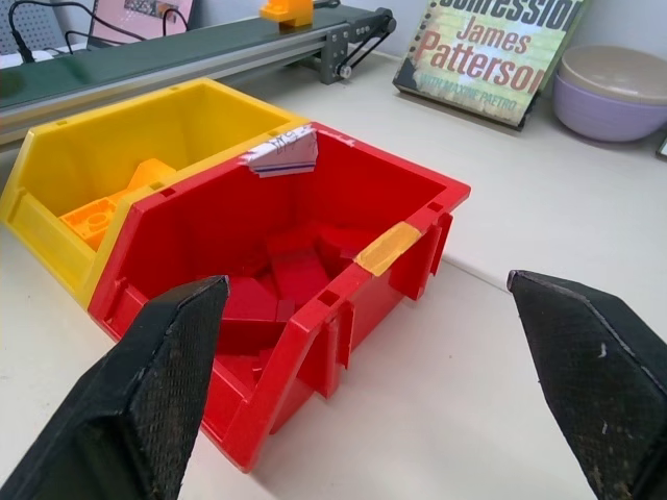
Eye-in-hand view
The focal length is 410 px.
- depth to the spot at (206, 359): 87 mm
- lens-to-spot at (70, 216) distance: 263 mm
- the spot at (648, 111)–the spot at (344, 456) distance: 473 mm
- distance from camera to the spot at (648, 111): 430 mm
